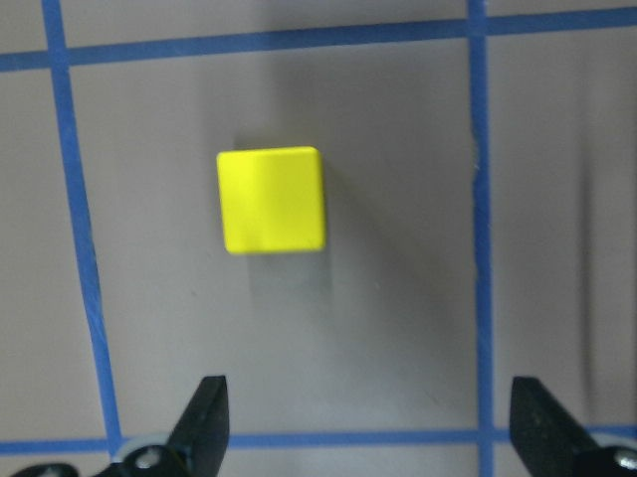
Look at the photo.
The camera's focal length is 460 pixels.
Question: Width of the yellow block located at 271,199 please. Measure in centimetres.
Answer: 5.1

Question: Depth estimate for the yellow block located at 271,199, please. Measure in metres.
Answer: 0.225

